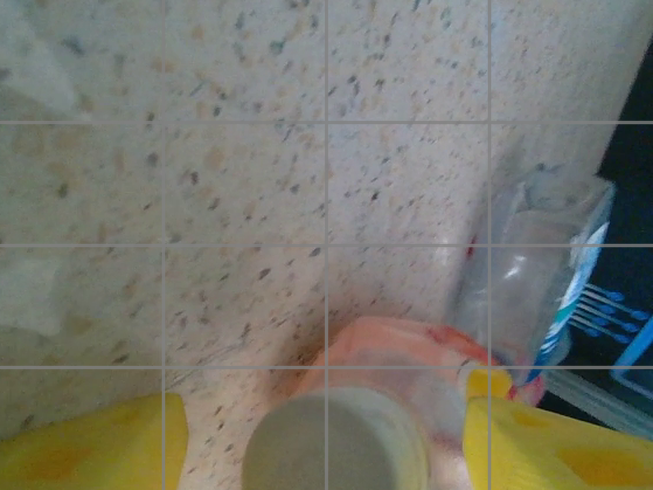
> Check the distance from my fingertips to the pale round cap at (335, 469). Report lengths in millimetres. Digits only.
14
